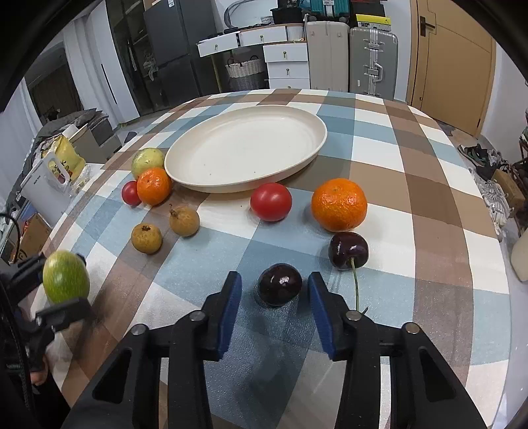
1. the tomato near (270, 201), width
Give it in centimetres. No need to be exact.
3
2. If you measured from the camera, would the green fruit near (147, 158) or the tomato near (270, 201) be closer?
tomato
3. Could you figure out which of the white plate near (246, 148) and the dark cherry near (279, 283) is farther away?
white plate
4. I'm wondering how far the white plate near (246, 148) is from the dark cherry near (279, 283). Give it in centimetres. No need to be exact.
19
